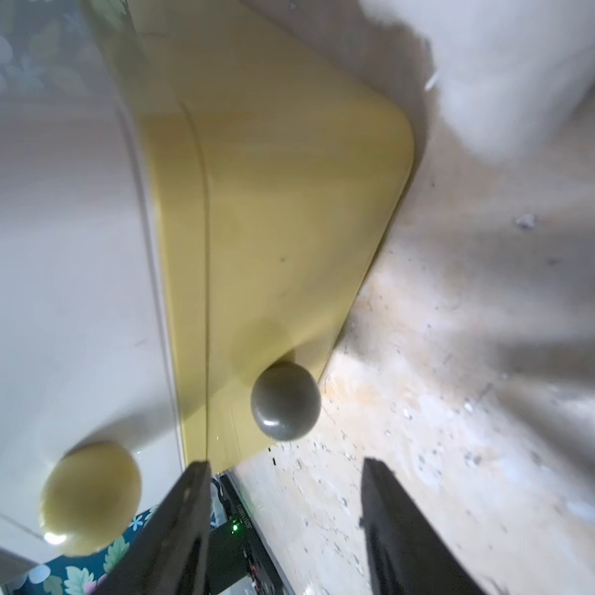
The sideways correction needed to align the end effector with the yellow knob at (92,497) is 6 cm left.
Out of the grey knob at (285,401) and the yellow bottom drawer at (275,231), the TCP is closer to the grey knob.
In the wrist camera image, the vertical offset of the yellow knob at (92,497) from the gripper's pointing line is 1 cm down.
As far as I can tell, the yellow knob at (92,497) is 10 cm from the camera.
